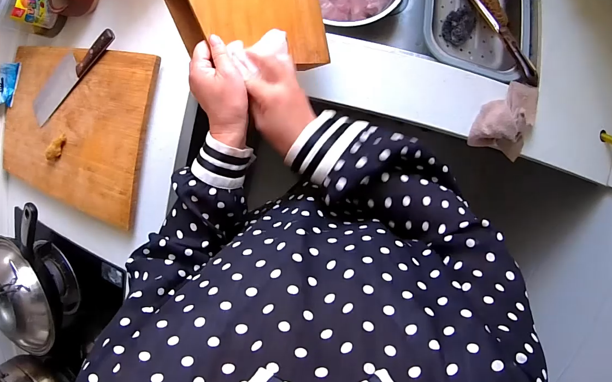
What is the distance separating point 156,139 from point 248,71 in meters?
0.34

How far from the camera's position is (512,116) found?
18.24 inches

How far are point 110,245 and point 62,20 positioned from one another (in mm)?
567

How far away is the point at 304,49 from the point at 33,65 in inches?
27.24

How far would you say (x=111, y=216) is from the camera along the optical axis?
600 millimetres

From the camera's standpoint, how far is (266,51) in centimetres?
36.0

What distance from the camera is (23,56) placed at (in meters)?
0.59

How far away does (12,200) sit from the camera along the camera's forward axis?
0.69 m

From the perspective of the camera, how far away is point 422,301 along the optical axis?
0.25 metres

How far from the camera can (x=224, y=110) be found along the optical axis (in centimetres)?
33.5

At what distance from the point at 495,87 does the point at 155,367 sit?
2.101 ft

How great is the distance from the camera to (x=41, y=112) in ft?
1.92

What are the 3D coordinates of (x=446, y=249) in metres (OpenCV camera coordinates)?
(0.145, 0.060, 0.318)

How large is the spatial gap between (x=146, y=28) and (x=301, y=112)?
1.478 ft

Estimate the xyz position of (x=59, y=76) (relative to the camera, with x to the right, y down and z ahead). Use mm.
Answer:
(-536, -247, 558)

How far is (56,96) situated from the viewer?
0.57 m

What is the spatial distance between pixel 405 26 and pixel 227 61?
0.56m

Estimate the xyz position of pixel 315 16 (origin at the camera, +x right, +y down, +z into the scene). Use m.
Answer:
(0.020, -0.248, 0.434)
